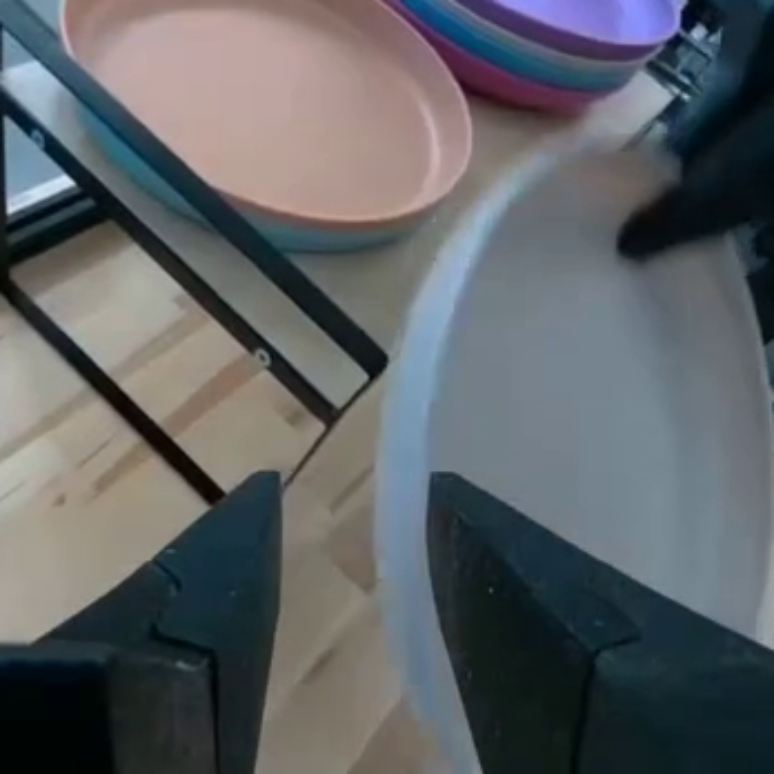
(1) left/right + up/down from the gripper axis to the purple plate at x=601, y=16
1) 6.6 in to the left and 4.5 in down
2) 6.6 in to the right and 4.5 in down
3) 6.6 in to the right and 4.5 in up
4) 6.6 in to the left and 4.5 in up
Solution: 3)
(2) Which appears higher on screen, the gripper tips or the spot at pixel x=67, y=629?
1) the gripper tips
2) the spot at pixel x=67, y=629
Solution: 1)
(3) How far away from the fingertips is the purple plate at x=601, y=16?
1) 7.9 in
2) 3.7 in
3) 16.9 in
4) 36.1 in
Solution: 3)
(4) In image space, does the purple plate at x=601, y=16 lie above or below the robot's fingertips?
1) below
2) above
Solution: 2)
